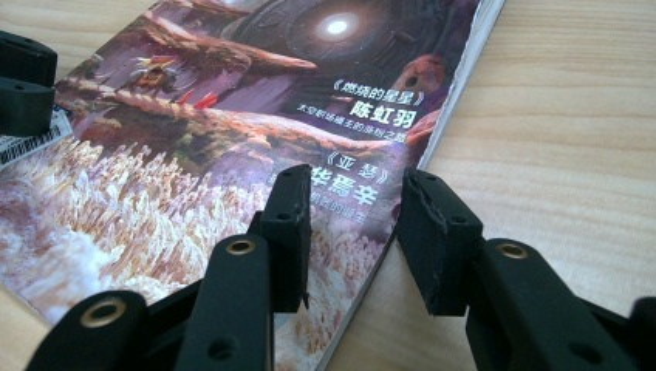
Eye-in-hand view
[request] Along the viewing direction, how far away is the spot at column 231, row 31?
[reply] 17.3 centimeters
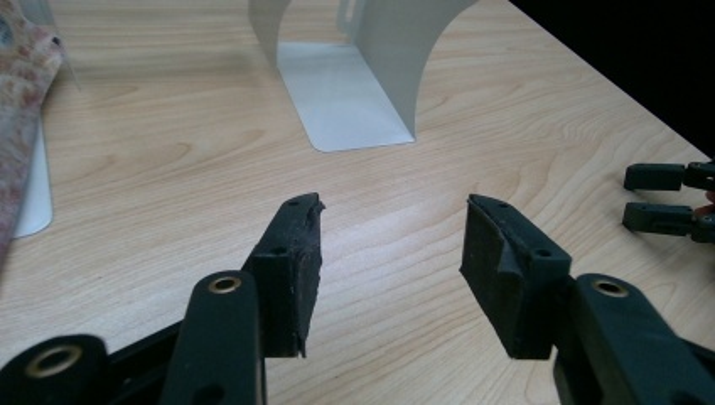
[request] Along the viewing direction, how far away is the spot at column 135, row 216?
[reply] 19.5 centimeters
